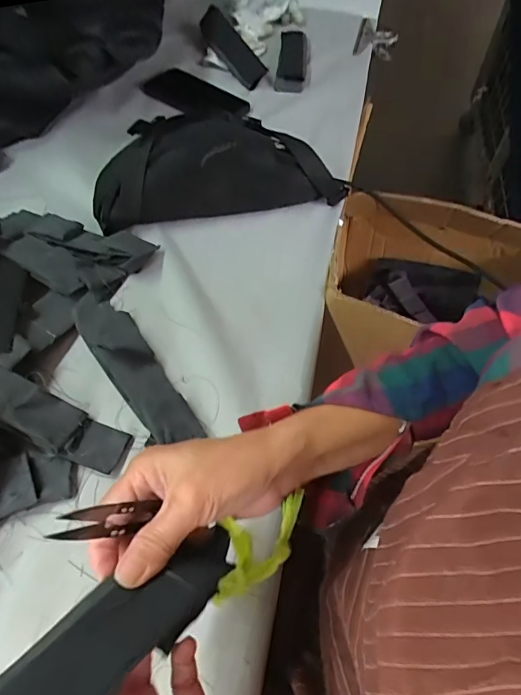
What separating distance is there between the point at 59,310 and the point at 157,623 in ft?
1.17

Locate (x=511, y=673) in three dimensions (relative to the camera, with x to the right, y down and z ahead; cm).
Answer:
(8.6, 11.2, 15.2)

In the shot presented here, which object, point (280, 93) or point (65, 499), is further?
point (280, 93)

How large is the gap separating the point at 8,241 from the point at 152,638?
1.461 ft

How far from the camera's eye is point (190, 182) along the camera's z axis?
1.929 feet

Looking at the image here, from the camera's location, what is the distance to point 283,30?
32.77 inches

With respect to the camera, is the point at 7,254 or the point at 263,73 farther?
the point at 263,73

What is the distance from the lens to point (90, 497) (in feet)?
1.32

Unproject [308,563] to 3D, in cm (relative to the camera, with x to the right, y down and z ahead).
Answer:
(4.6, 20.6, 43.1)

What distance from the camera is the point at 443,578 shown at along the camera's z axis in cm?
19.1

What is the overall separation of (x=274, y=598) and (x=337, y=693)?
0.262 ft

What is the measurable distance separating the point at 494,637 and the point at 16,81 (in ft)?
2.45

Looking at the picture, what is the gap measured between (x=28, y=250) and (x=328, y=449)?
407mm

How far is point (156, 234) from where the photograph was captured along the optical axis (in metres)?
0.57

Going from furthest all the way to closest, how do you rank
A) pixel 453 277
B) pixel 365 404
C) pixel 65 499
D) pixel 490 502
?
1. pixel 453 277
2. pixel 65 499
3. pixel 365 404
4. pixel 490 502

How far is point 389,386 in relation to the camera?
0.32 metres

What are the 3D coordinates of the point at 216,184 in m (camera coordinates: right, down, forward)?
(-0.055, -0.203, 0.593)

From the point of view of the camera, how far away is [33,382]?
444mm

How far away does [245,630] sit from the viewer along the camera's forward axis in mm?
347

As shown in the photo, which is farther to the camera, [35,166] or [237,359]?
[35,166]

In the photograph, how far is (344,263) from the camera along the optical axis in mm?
1048

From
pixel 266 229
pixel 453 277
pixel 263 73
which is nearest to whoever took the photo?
pixel 266 229

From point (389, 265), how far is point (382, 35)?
16.62 inches
